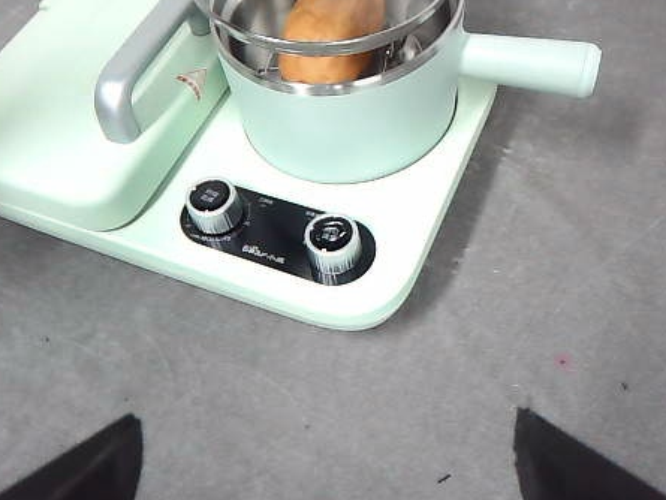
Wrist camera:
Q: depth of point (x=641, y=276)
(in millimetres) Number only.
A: 447
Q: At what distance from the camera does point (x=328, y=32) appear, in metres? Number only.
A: 0.416
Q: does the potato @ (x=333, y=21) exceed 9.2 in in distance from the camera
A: Yep.
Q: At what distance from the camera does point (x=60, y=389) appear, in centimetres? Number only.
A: 44.8
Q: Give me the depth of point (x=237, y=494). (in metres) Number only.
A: 0.396
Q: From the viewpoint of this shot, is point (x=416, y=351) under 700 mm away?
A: Yep.
